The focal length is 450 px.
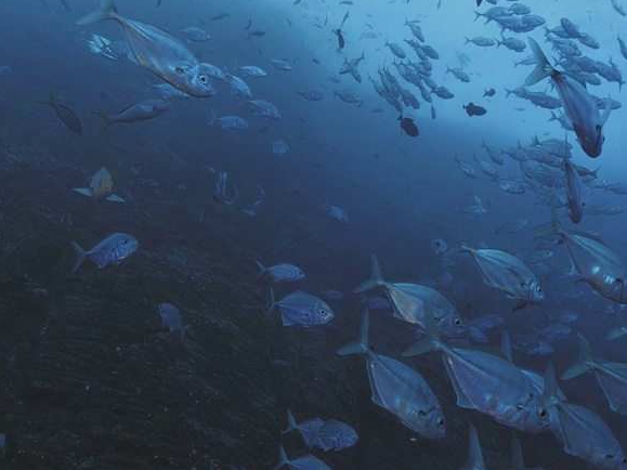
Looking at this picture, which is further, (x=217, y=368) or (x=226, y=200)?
(x=226, y=200)

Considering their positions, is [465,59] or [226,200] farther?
[465,59]

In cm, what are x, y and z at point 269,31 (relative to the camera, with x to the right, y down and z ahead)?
(-276, -1340, 2977)

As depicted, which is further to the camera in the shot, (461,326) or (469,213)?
(469,213)

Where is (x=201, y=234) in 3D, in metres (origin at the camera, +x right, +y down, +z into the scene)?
(-2.05, -0.02, 8.56)

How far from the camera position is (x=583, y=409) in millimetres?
3593

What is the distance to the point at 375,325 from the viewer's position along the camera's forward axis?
7.70 meters

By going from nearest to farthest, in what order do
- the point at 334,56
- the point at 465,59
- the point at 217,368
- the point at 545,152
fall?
the point at 217,368 → the point at 545,152 → the point at 465,59 → the point at 334,56

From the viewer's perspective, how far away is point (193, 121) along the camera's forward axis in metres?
17.1

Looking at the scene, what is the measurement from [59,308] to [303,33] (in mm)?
35027

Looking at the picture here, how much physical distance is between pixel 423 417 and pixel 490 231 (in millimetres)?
24994

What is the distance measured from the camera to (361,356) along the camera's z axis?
625 cm

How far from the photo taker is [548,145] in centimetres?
1017

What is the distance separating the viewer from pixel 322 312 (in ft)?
16.4

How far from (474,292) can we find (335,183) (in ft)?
26.9

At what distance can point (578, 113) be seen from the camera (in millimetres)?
3238

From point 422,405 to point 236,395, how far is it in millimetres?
2342

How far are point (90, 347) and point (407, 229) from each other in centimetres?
1526

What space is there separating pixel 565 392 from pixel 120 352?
7278 mm

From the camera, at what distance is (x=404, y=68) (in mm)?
12567

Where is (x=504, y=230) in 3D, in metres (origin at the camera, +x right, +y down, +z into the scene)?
(5.02, -0.14, 11.60)

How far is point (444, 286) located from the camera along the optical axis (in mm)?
11672

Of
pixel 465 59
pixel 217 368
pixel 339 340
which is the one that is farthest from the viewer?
pixel 465 59
